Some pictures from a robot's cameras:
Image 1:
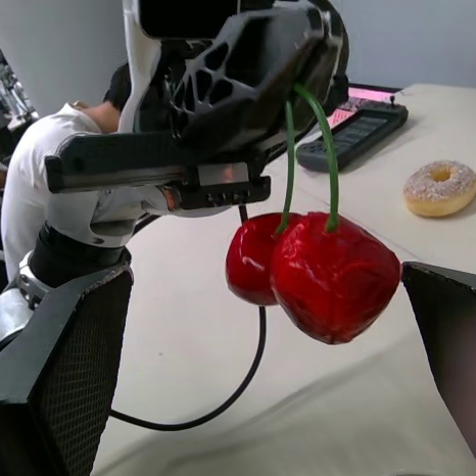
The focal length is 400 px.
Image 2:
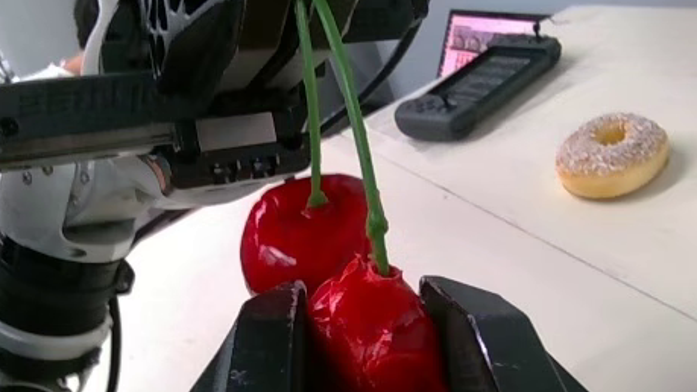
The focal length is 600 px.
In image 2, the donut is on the right.
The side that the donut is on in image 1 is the right.
